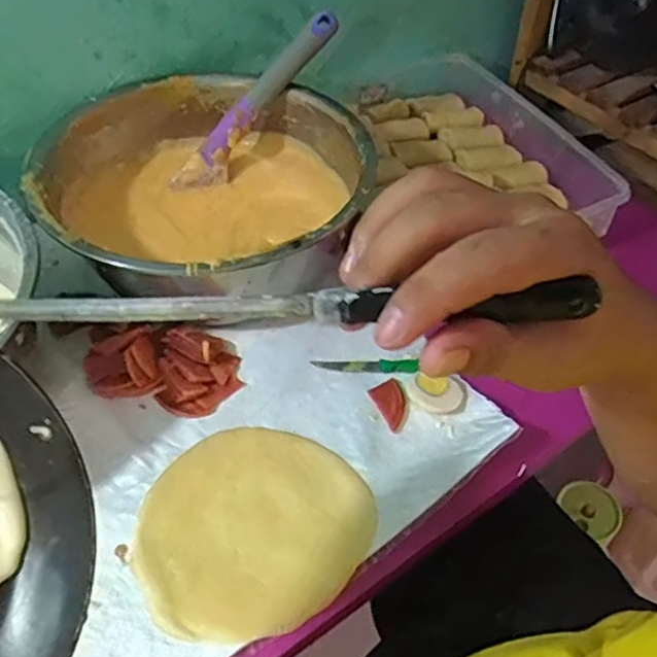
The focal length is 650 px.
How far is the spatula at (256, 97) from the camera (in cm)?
69.4
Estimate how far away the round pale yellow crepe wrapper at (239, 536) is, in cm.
49.6
